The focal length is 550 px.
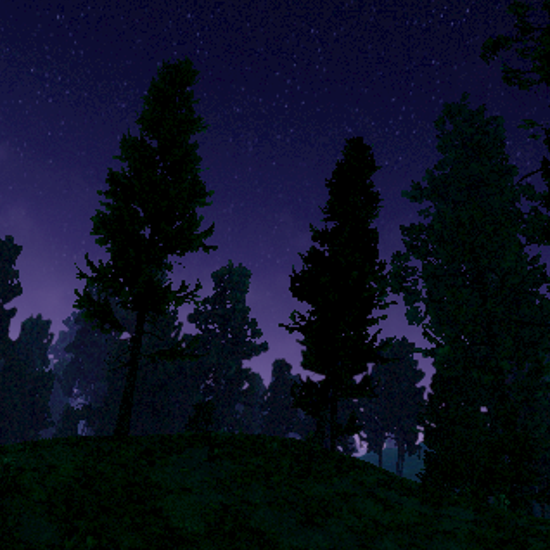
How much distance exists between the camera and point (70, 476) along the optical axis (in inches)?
586

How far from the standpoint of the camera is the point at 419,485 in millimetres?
20888

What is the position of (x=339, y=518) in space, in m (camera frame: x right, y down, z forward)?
(1.81, 6.81, 15.80)

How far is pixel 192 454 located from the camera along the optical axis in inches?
697

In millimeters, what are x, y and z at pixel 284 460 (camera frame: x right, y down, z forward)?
(304, 6220, 18781)

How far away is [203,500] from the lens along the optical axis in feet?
49.9

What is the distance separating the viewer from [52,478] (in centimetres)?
1473

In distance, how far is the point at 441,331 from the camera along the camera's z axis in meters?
79.3

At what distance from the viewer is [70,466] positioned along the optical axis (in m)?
15.6

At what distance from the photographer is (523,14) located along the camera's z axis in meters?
35.3

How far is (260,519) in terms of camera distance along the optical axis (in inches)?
589

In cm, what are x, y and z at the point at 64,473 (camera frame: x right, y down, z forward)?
(-572, 537, 1514)
